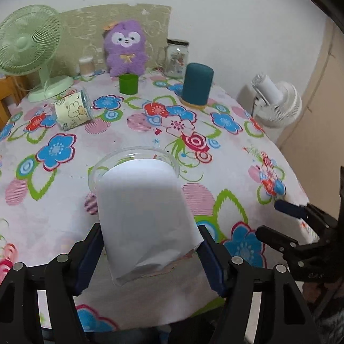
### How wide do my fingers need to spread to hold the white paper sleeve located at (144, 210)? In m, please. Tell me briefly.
0.061 meters, roughly.

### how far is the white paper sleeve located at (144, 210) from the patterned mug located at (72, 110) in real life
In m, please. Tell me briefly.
Close to 0.257 meters.

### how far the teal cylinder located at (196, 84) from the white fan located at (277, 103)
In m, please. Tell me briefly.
0.562 meters or so.

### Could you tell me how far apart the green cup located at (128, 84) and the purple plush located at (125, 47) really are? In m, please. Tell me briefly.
I get 0.181 meters.

